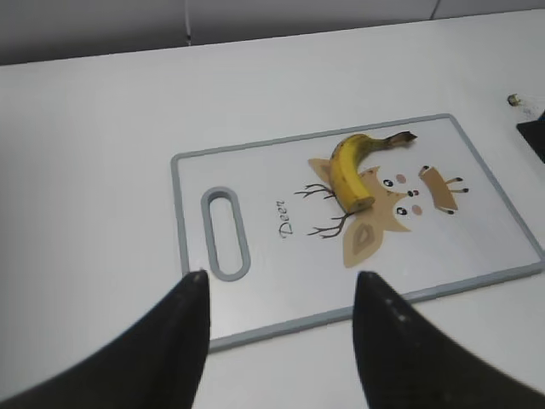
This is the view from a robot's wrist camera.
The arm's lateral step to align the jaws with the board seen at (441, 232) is 17 cm to the right.
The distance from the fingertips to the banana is 33 cm.
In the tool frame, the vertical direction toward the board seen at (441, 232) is down.
